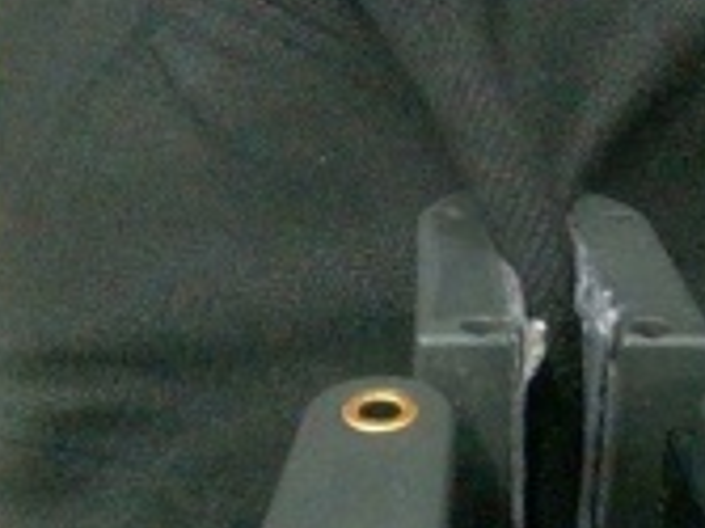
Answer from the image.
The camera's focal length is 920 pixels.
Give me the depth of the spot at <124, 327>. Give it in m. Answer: Looking through the camera, the spot at <124, 327> is about 0.120 m away.
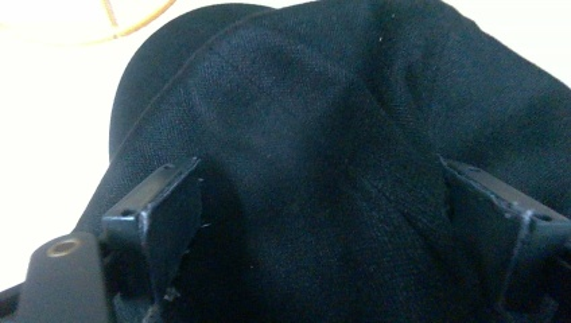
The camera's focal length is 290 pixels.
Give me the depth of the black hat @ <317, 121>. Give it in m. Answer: Looking through the camera, the black hat @ <317, 121> is about 0.107 m away.
